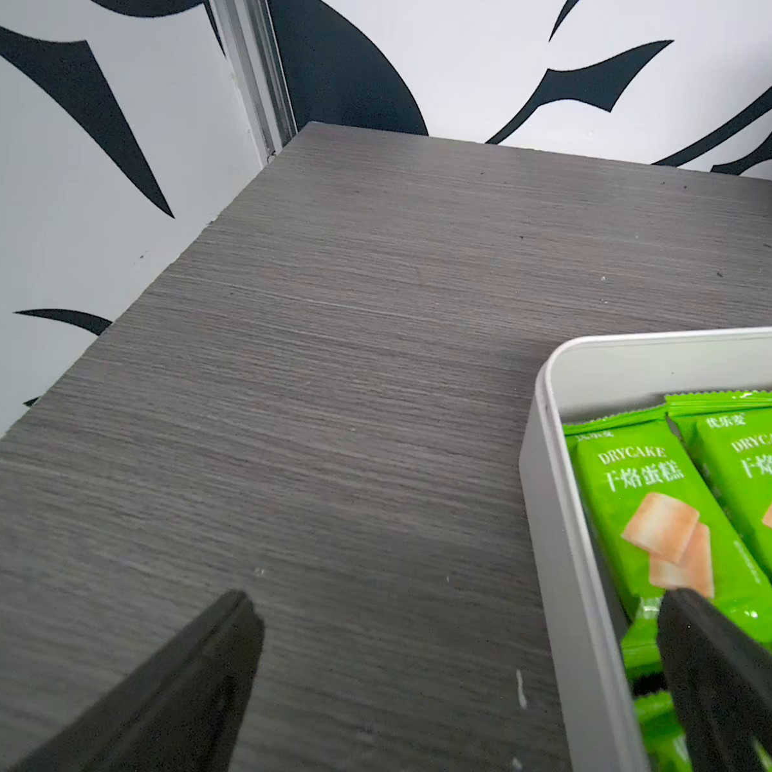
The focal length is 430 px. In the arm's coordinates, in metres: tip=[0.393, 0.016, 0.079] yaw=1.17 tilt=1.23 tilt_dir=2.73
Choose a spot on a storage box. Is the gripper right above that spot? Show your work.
Storage box: pixel (711, 355)
Going straight down, the gripper lands at: (438, 683)
Gap right in the image ≈ 0.105 m
Gap up in the image ≈ 0.093 m
Image right, in the arm's axes = (cos(yaw), sin(yaw)) = (cos(1.17), sin(1.17)) = (0.390, 0.921)
Image up, in the arm's axes = (-sin(yaw), cos(yaw)) = (-0.921, 0.390)
Move = gap right · image right + gap up · image up = 0.105 · (0.390, 0.921) + 0.093 · (-0.921, 0.390) = (-0.045, 0.133) m
New position = tip + move = (0.393, 0.016) + (-0.045, 0.133) = (0.348, 0.149) m
Distance to move = √((-0.045)² + 0.133²) = 0.140 m
Lined up (within 0.02 m)? 0.140 ≥ 0.02, so no
